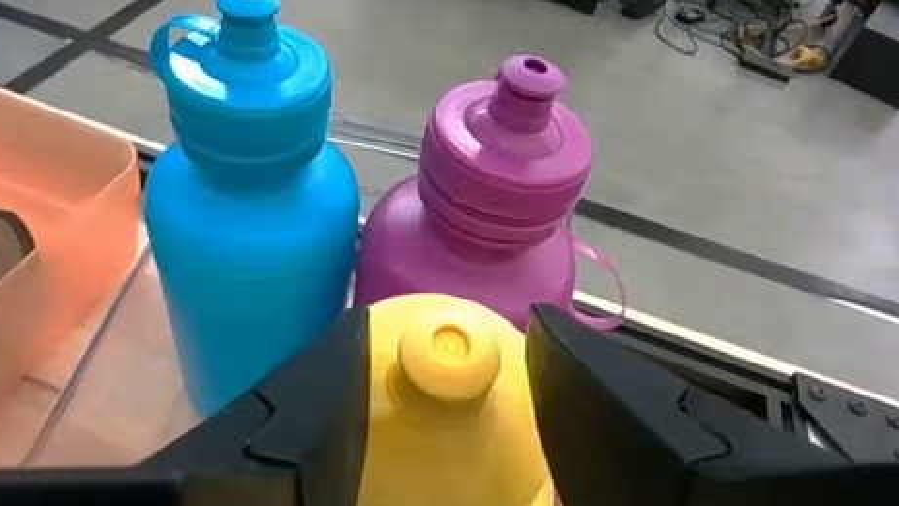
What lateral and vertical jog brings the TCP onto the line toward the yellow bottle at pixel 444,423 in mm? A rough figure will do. left by 4; down by 8
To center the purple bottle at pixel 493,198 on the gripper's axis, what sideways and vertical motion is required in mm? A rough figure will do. right by 13; up by 5
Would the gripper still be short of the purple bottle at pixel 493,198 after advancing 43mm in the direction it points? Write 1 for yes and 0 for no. 1
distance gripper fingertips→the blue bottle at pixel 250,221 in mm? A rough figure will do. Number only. 102
